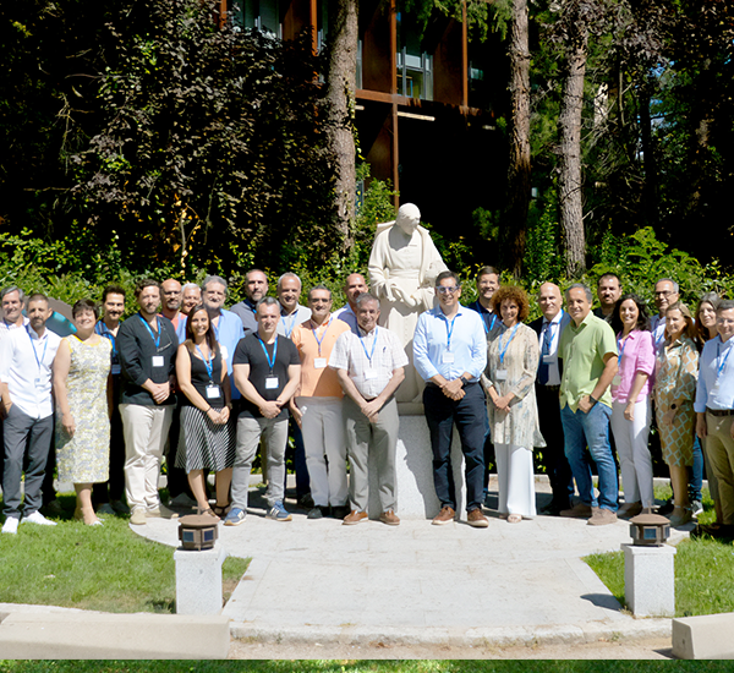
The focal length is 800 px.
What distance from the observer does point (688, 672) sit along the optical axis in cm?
431

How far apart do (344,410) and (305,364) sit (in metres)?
0.60

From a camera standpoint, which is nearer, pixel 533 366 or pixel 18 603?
pixel 18 603

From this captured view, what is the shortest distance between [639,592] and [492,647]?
1.11 metres

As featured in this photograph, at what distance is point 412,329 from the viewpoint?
8.22 metres

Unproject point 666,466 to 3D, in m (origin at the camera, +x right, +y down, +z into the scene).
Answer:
(3.76, 1.64, 10.02)

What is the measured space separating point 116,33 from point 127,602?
1006cm

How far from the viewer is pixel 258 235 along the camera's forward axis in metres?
13.9

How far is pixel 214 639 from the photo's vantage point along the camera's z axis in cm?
457

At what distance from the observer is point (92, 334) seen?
753cm

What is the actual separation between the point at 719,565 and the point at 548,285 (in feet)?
10.0

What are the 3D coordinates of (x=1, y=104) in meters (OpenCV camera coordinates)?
(-6.92, -4.40, 15.12)

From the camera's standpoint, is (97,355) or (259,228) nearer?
(97,355)

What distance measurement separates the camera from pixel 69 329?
829 cm

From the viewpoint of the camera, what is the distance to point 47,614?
4.79 meters

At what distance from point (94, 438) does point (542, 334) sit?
14.5 ft

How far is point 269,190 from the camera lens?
13.6 meters

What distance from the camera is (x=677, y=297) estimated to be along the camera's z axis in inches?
311

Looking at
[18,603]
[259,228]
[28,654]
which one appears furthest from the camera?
[259,228]

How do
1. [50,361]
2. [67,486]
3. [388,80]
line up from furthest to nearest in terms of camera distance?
1. [388,80]
2. [67,486]
3. [50,361]

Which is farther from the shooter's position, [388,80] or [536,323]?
[388,80]

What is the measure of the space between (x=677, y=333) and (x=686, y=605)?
2.81 meters

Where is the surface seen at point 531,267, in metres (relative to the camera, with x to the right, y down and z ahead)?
(4.09, -1.72, 19.81)
